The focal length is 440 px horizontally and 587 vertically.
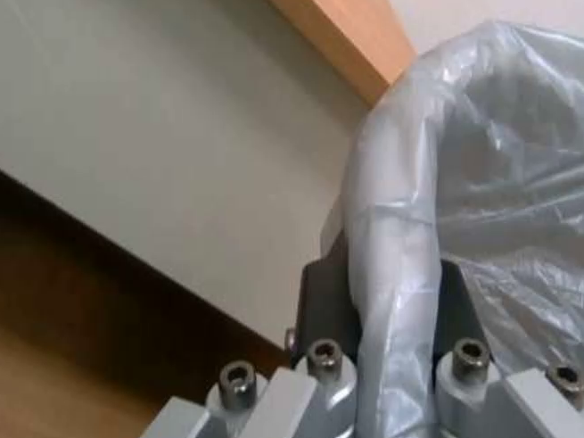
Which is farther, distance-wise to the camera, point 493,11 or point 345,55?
point 493,11

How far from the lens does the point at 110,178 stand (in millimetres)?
239

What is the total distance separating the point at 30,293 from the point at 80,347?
6.4 cm

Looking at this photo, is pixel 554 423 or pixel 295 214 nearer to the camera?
pixel 554 423

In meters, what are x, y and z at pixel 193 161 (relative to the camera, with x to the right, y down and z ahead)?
(-0.051, -0.023, 0.235)

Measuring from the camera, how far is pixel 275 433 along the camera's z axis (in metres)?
0.076

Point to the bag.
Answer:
(583, 192)

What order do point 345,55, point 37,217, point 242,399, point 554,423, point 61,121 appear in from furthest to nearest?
1. point 37,217
2. point 61,121
3. point 345,55
4. point 242,399
5. point 554,423

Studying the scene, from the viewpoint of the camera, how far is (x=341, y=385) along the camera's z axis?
0.306ft

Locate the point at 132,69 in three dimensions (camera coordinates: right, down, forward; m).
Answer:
(-0.074, -0.053, 0.213)

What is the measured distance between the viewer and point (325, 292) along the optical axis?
0.386 ft

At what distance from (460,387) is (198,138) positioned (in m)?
0.173

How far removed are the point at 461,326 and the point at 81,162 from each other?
20.4cm

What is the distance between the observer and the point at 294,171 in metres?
0.239

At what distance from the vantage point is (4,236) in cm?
47.7

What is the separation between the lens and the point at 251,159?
23.5cm

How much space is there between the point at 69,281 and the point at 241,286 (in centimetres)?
30.6

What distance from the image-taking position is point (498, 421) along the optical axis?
8.0 centimetres
